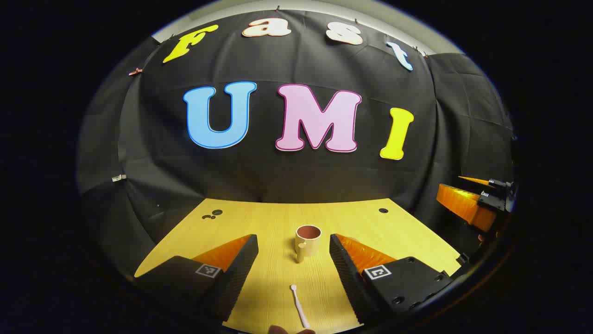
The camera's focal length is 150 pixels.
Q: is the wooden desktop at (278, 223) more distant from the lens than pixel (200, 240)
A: Yes
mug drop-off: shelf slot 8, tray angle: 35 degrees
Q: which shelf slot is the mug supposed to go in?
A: slot 8
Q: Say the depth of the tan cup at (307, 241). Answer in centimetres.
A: 36.6 cm, roughly.
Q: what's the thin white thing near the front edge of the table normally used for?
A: it looks like a toothbrush, which is used for cleaning teeth.
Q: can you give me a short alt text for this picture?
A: a fisheye view of a gripper over a wooden table, with colorful letters spelling "fast umi" on a black cloth behind it.
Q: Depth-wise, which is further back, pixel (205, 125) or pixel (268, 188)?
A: Pixel (268, 188), by depth.
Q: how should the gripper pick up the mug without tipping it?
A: grip it gently and keep it upright
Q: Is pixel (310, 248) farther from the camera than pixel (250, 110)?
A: No
